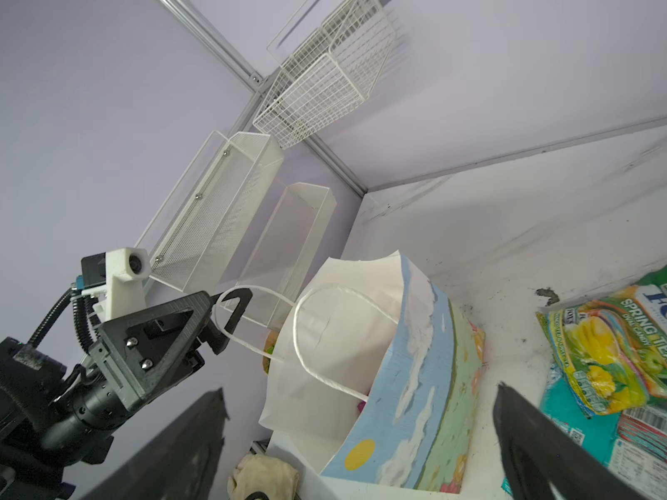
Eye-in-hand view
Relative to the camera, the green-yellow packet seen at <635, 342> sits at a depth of 11.0 inches.
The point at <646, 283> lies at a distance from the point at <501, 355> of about 7.6 inches.
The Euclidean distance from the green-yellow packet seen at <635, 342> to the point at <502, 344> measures 6.1 inches.
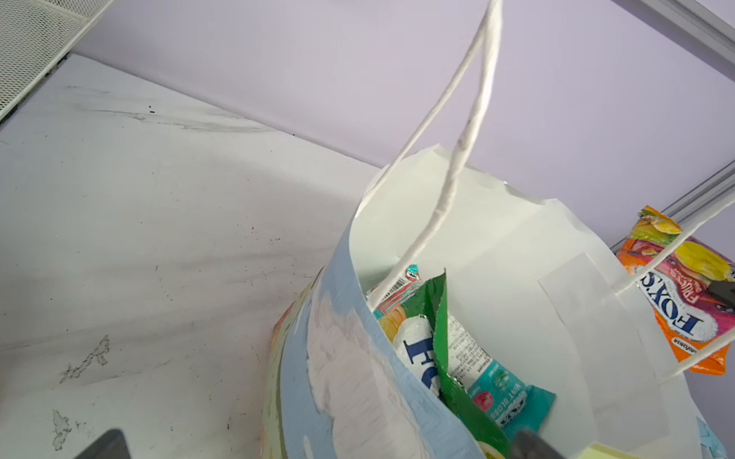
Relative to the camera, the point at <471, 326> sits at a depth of 13.5 inches.
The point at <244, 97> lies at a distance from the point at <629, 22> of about 23.3 inches.
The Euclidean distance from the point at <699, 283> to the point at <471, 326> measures 11.1 inches.
